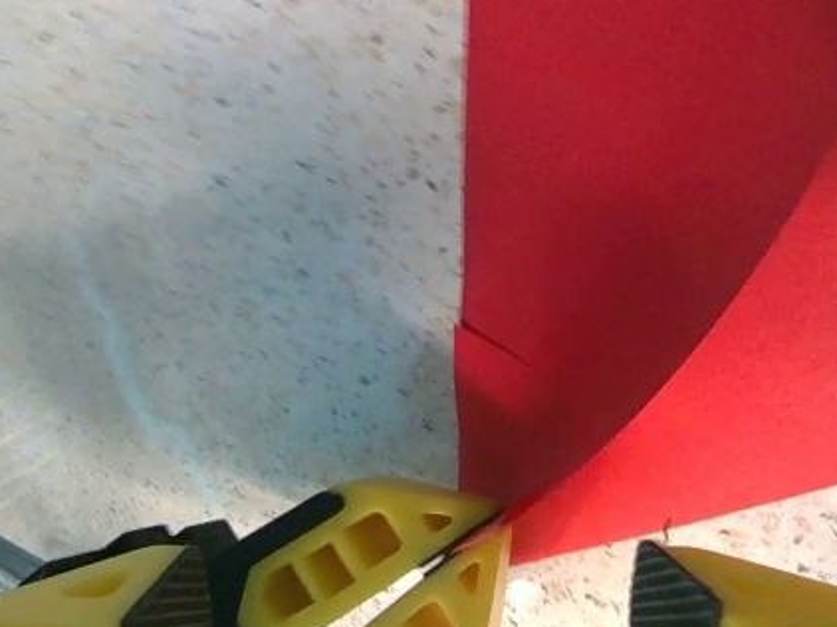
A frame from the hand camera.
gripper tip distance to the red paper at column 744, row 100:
9.5 cm
